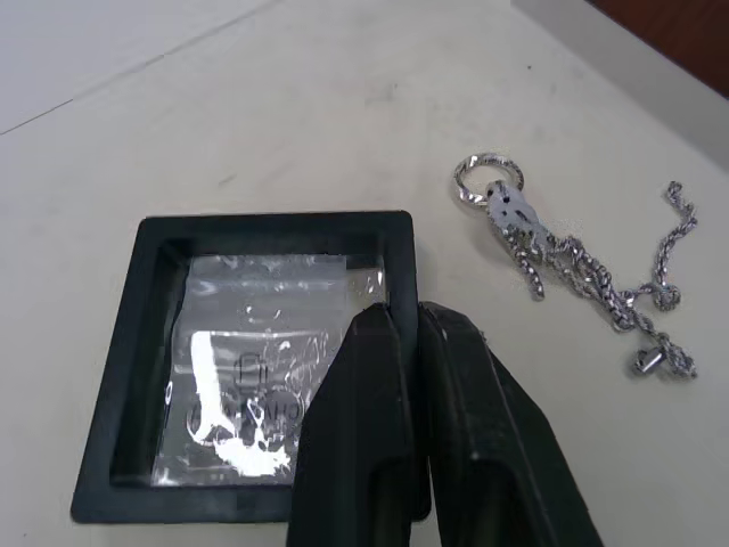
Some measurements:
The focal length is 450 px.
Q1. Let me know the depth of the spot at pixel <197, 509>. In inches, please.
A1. Around 3.3 inches

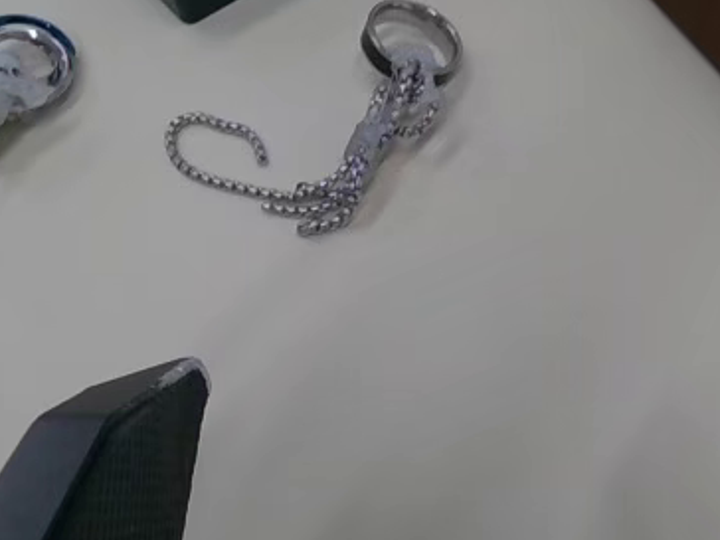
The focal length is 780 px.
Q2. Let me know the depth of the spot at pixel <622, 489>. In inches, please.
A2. Around 4.8 inches

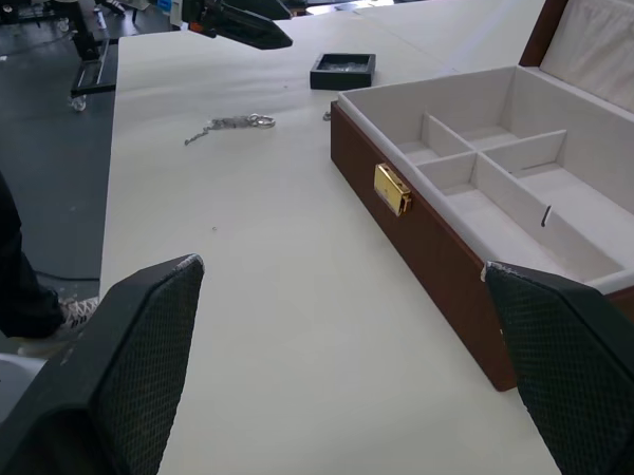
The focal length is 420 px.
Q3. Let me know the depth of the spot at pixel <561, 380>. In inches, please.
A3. Around 2.9 inches

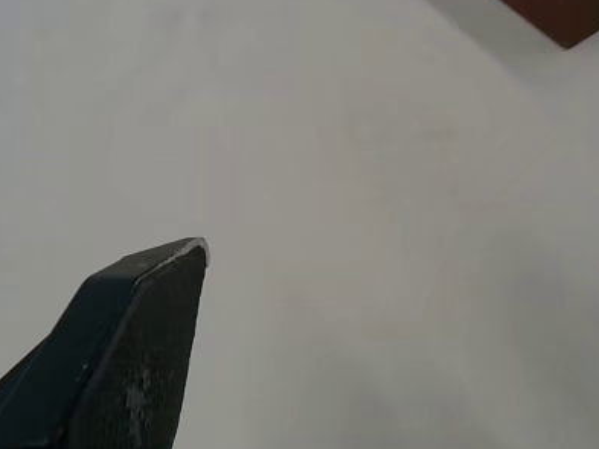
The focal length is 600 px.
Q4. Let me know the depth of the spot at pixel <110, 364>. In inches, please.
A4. Around 2.6 inches

